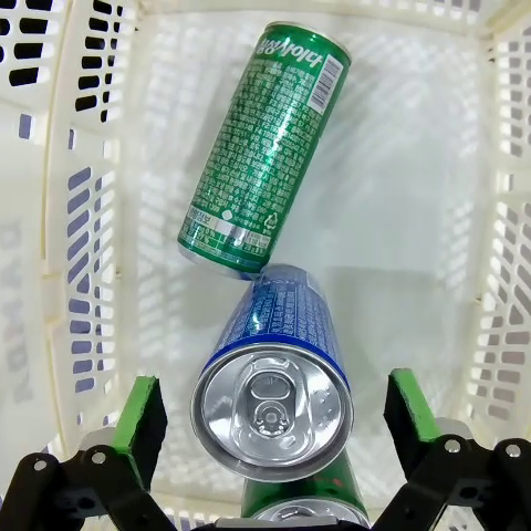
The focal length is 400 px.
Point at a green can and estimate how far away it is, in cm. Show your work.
Location: (262, 143)
Edge pixels: (220, 130), (307, 167)
Apparent size = sqrt((307 - 220)**2 + (167 - 130)**2) = 95 px
Physical size ~ 4.8 cm
Distance = focal length * physical size / apparent size = 400 * 4.8 / 95 = 20.2 cm
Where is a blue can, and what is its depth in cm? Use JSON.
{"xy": [271, 403], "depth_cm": 12.0}
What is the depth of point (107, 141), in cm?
20.8
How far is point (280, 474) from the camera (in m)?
0.124
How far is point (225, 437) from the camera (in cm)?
12.3
